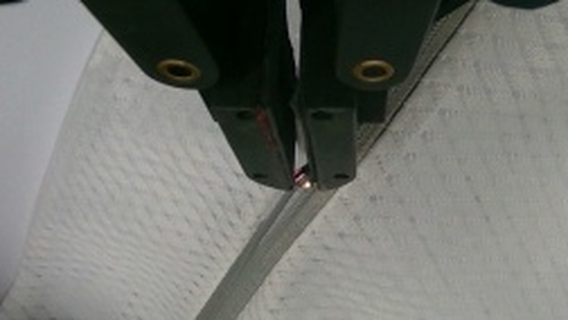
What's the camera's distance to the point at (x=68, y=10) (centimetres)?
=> 17.3 cm
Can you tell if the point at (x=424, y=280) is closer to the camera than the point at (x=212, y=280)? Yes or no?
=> yes
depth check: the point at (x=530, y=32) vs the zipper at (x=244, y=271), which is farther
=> the zipper at (x=244, y=271)
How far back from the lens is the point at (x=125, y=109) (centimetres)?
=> 18.1 cm
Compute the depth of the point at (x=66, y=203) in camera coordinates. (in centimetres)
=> 20.1 cm
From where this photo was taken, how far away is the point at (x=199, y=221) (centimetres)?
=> 19.0 cm
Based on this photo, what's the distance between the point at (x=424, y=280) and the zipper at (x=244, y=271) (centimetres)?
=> 7.1 cm
